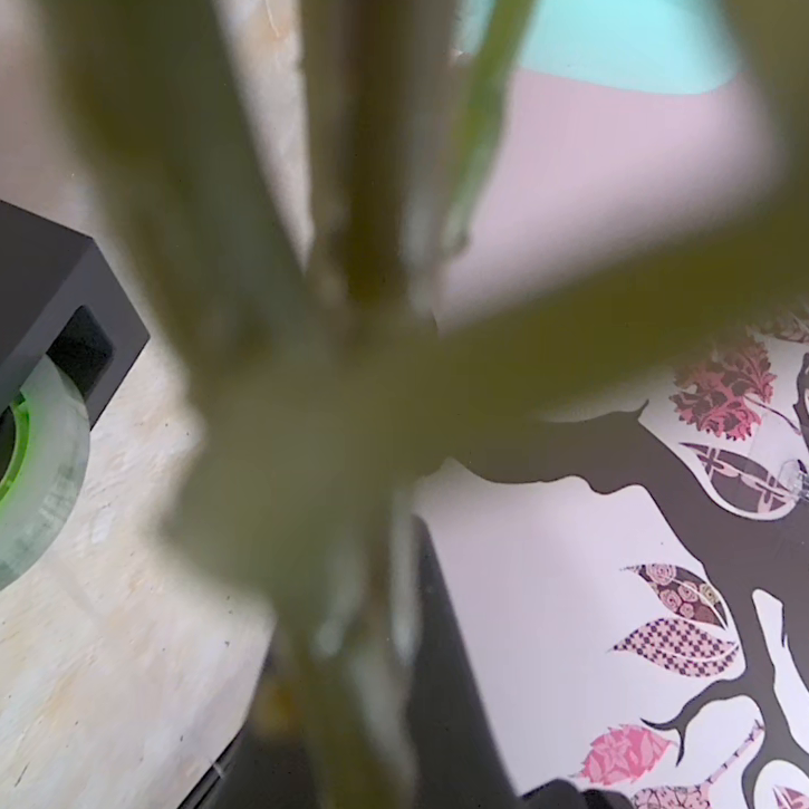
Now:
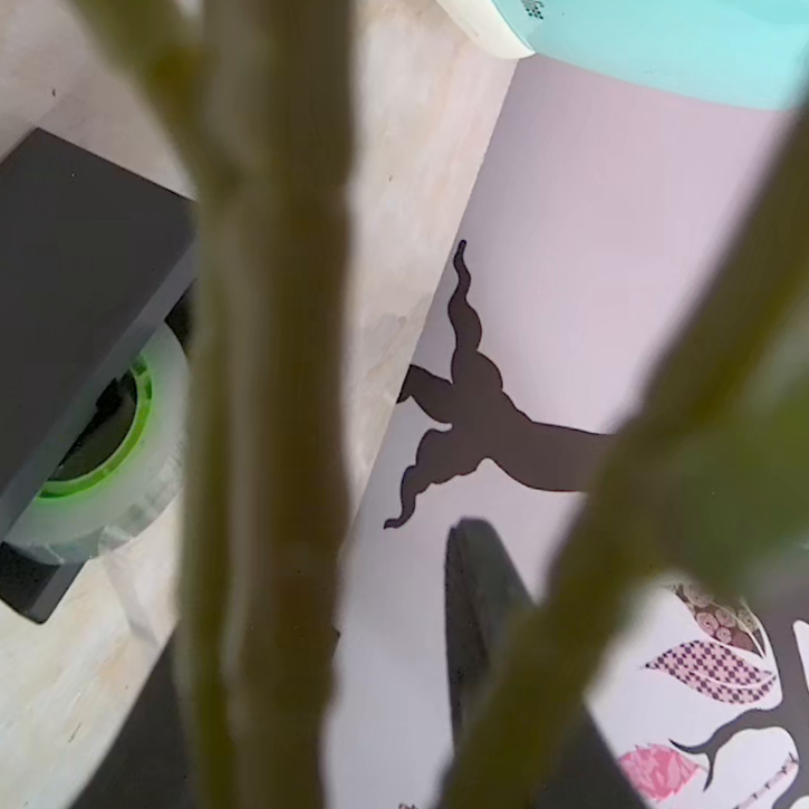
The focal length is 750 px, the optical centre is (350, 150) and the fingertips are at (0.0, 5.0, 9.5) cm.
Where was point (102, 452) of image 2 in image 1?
out of view
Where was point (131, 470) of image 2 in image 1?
[12, 505]
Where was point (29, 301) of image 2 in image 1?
out of view
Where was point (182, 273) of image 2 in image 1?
[66, 299]
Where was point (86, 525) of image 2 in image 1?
out of view
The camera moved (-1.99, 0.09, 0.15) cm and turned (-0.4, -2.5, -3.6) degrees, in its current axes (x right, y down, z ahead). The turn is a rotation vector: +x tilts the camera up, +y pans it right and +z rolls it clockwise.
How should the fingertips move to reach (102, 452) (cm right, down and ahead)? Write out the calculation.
Same point in image 1: out of view, so can't triangulate
Depth ≈ 14.9 cm
Right of the camera ≈ -4.9 cm
Down from the camera ≈ 5.6 cm
Offset = (right, down, depth) − fingertips = (-4.9, 5.6, 14.9) − (0.0, 5.0, 9.5) = (-4.9, 0.6, 5.4) cm
Between the fingers? no
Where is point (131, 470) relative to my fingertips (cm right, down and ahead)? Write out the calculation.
Same point in image 1: (12, 505)
Lens distortion: small
With the camera's turn undone = (12, 505) rotated by (0.4, 2.5, 3.6) degrees = (31, 472)
Disparity in x = 31 − 131 = -100 px
Pixels from centre = 31 − 350 = -319 px
Depth = (focal length × move right − pixels from centre × move ahead) / disparity = (750 × (-1.99) − (-319) × 0.15) / (-100) = (-1492.5 − (-47.85)) / (-100) = -1444.65 / (-100) = 14.4 cm
Right of the camera ≈ -4.2 cm
Down from the camera ≈ 5.8 cm
Offset = (right, down, depth) − fingertips = (-4.2, 5.8, 14.4) − (0.0, 5.0, 9.5) = (-4.2, 0.8, 4.9) cm
Between the fingers? no
